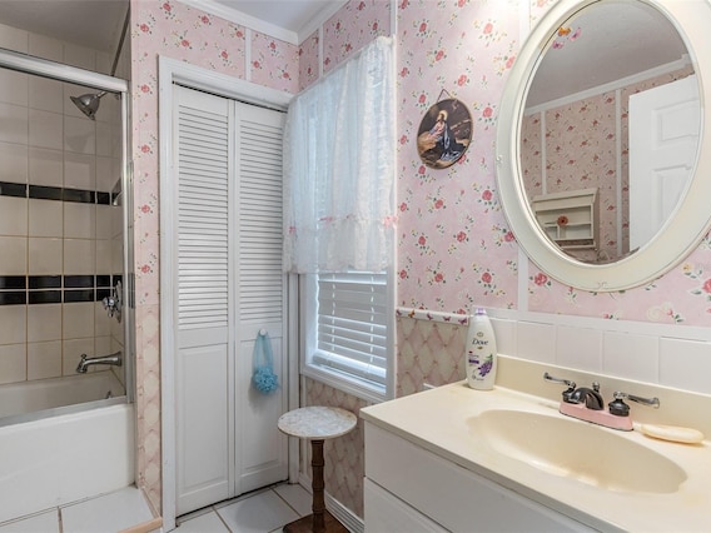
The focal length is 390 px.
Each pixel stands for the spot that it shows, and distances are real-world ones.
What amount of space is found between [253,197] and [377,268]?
0.94 m

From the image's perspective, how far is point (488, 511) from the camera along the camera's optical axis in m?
0.77

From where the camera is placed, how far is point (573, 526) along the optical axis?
65 cm

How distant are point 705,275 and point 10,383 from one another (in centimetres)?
300

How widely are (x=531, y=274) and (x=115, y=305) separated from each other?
74.0 inches

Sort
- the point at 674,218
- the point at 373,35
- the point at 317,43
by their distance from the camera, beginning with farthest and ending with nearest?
the point at 317,43 → the point at 373,35 → the point at 674,218

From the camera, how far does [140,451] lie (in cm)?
173

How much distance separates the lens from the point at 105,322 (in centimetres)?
231

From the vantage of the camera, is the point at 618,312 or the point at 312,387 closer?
the point at 618,312

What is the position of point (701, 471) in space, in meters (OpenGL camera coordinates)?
(0.65, -0.39, -0.77)

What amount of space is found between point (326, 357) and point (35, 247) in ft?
5.85

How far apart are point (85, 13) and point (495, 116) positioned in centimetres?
214

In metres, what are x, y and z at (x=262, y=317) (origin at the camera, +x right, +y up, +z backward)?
(-0.53, -0.29, -2.20)

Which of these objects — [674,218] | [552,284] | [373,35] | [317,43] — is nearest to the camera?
[674,218]

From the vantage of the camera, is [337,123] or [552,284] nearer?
[552,284]

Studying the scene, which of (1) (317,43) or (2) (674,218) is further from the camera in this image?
(1) (317,43)

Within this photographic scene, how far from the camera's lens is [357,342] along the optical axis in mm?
1930

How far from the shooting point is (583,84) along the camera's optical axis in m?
1.13

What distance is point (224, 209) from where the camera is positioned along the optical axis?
81.1 inches

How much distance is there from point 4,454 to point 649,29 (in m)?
2.48

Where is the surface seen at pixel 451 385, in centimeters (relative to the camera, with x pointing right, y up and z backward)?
(31, -39, -128)

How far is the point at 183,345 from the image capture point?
1.92 meters

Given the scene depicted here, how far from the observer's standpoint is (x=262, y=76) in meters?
2.11
